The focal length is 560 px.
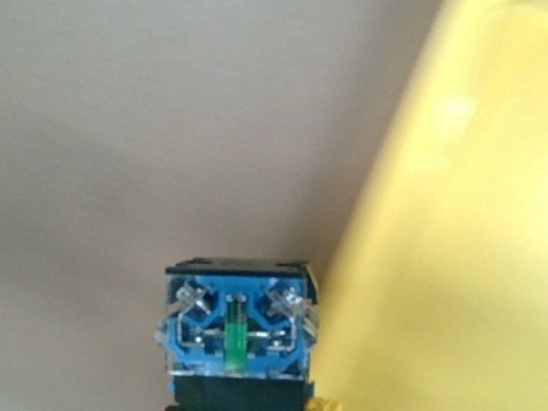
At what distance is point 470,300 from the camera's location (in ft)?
0.80

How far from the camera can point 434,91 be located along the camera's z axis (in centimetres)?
22.6

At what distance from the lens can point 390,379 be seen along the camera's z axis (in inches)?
9.99

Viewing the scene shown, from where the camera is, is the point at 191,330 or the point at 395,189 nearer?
the point at 191,330

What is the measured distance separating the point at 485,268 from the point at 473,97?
7.4 cm

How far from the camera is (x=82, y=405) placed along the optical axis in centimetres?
26.1

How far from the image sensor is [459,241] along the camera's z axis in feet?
0.79

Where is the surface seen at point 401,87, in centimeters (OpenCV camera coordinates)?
(5.2, -4.8, 22.9)

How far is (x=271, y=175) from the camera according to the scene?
0.779 feet

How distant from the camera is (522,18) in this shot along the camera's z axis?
221mm

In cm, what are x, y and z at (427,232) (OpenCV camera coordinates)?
(6.6, 1.2, 23.9)

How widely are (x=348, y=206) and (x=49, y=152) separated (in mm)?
128

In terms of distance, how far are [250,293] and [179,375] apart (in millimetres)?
26

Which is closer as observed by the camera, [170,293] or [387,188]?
[170,293]

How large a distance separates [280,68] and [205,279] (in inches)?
4.99

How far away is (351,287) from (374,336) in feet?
0.09

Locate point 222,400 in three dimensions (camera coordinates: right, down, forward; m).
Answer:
(-0.012, 0.045, 0.126)

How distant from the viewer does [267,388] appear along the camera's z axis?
12.5 centimetres

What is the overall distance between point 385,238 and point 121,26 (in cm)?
13.8

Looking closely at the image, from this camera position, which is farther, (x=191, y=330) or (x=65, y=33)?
(x=65, y=33)

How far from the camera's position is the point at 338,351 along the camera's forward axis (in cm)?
25.0
